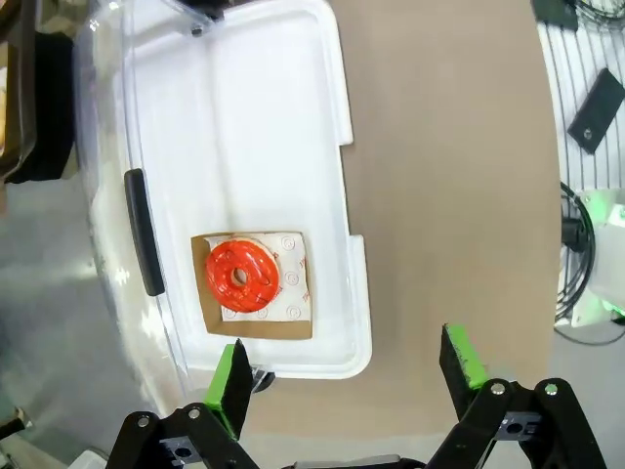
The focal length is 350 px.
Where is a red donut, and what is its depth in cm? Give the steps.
Position in the image: (241, 269)
Edges: (242, 238), (242, 312)
Size in pixels = 312 - 238 = 74 px
Real size ≈ 8.9 cm
Distance = focal length * real size / size in pixels = 350 * 8.9 / 74 = 42.1 cm
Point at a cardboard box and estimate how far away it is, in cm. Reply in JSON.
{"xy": [259, 329], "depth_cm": 43.0}
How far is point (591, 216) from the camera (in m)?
0.447
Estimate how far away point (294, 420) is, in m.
0.482
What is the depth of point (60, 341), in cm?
176.5
